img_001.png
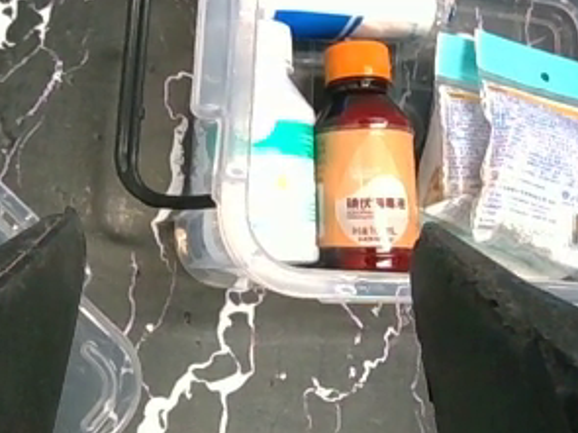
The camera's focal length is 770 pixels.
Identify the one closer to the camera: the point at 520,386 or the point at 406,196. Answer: The point at 520,386 is the nearer one.
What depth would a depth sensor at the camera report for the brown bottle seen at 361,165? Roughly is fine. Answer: Roughly 31 cm.
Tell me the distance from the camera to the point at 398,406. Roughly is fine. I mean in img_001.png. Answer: Its depth is about 35 cm.
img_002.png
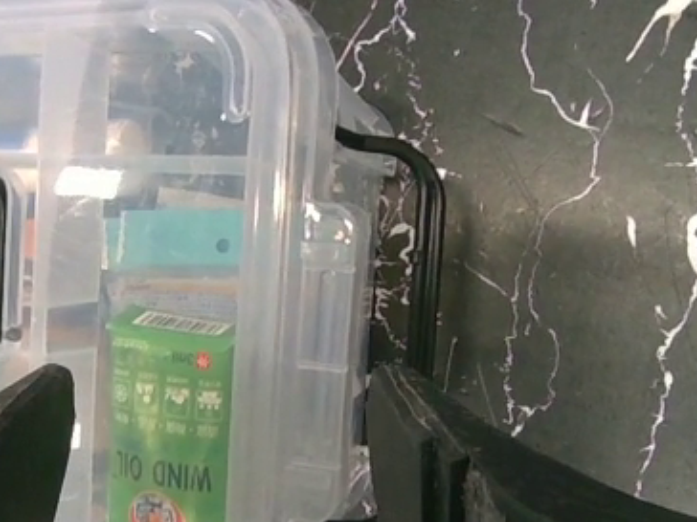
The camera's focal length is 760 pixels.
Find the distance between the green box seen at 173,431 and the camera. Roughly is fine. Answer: The green box seen at 173,431 sits about 16 cm away.
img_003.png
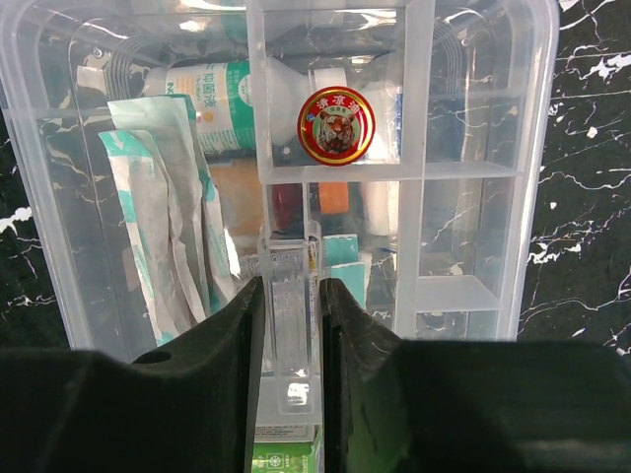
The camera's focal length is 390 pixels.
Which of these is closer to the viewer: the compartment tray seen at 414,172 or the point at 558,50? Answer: It looks like the compartment tray seen at 414,172 is nearer.
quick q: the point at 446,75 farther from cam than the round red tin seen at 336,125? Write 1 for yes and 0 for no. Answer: 1
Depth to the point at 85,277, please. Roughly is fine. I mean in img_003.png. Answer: 14 cm or so.
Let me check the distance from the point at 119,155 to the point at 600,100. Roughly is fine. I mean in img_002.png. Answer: Roughly 17 cm in a straight line.
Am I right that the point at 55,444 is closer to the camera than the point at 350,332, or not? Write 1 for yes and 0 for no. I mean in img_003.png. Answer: 1
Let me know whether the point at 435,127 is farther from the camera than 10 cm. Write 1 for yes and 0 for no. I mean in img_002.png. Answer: 1
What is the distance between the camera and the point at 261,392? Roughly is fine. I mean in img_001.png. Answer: It's roughly 34 cm from the lens.
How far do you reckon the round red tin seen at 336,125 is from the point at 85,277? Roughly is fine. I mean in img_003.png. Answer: My estimate is 10 cm.
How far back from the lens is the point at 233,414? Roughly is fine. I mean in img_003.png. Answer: It's about 8 cm away.
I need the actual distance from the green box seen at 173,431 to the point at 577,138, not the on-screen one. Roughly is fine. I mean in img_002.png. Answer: My estimate is 17 cm.
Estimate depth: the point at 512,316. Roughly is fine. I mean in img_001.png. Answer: 10 cm or so.
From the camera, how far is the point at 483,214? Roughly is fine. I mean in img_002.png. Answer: Close to 27 cm.
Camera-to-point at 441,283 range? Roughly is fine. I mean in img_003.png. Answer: Maybe 16 cm.
